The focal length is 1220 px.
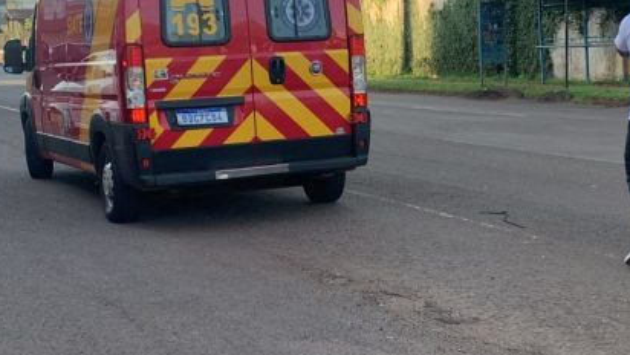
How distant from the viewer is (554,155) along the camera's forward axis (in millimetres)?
14955

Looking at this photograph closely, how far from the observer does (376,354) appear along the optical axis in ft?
19.8

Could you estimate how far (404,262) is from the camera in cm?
840

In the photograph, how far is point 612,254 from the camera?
833 centimetres

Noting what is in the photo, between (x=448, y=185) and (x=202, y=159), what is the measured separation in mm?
3208

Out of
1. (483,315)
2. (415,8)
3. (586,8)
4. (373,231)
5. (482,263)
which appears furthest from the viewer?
(415,8)

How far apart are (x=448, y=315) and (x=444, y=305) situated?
0.26 m

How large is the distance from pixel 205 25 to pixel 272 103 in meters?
0.84

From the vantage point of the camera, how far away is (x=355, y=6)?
10566 millimetres

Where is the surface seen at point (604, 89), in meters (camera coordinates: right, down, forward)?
(6.55, -1.99, 27.01)

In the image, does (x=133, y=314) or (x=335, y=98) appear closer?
(x=133, y=314)

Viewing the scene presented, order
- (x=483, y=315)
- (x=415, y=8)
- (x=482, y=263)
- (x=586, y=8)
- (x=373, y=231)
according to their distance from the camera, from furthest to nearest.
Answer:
(x=415, y=8)
(x=586, y=8)
(x=373, y=231)
(x=482, y=263)
(x=483, y=315)

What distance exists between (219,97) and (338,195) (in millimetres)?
1729

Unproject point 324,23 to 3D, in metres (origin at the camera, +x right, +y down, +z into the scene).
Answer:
(0.09, -1.31, 10.40)

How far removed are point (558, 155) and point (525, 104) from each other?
38.1 ft

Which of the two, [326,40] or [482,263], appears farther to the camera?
[326,40]

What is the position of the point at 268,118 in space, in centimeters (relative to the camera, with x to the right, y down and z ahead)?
(-38, -49, 1018)

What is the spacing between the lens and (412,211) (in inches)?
419

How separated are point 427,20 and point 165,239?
30.3m

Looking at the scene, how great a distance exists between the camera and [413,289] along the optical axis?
7.50 m

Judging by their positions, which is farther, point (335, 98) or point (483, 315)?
point (335, 98)

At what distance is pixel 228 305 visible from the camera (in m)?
7.25

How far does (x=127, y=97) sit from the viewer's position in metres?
9.92
